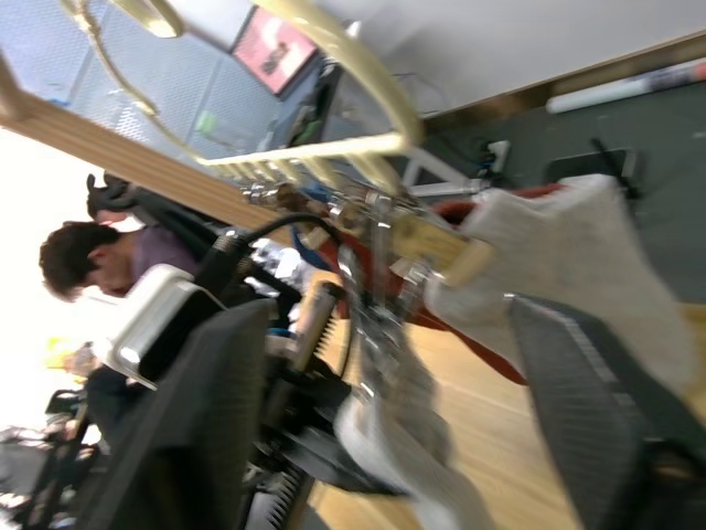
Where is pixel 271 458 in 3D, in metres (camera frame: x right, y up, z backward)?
(-0.035, -0.083, -0.181)

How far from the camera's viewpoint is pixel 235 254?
204 millimetres

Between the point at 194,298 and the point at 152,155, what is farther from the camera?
the point at 152,155

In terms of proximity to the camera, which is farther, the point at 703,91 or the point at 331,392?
the point at 703,91

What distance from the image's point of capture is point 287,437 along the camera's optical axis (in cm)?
17.8

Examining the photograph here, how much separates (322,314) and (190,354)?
0.113m

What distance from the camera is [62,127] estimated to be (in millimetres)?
486

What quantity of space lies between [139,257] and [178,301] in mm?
1184

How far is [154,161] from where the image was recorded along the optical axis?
537mm

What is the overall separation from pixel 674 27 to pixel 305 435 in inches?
47.26

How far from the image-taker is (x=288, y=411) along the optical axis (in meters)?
0.181

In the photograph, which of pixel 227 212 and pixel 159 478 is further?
pixel 227 212

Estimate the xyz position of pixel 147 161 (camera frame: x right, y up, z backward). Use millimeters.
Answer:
(-257, 125, -533)

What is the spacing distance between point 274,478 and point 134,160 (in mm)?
470

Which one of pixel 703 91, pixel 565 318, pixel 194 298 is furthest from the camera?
pixel 703 91

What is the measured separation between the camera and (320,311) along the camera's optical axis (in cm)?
18.9

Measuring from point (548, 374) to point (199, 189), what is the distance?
0.551 meters

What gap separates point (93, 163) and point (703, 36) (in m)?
1.203

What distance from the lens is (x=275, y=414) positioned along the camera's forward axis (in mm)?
178

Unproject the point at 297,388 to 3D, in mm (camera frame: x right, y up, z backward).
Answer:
(-24, -54, -183)

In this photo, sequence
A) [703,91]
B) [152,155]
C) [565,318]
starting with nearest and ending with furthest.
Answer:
[565,318]
[152,155]
[703,91]

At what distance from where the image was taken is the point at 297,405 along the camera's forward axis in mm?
183

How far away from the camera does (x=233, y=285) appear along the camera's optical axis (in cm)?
20.7
